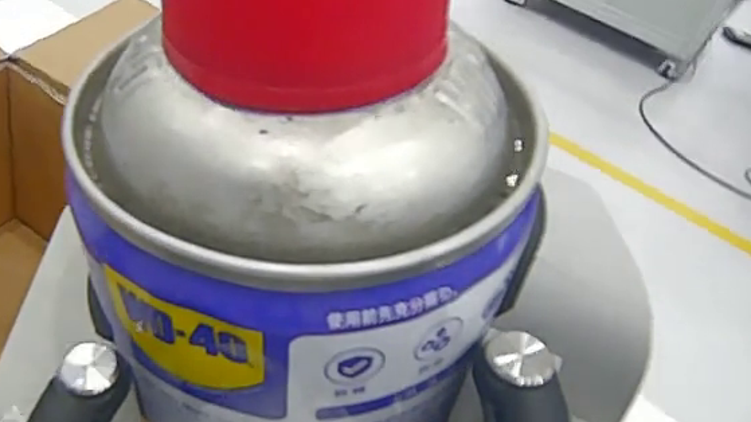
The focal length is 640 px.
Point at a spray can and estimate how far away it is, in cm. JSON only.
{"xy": [302, 172], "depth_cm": 7.1}
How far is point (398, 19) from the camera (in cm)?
6.9
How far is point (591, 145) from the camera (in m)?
2.33
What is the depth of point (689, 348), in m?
1.61
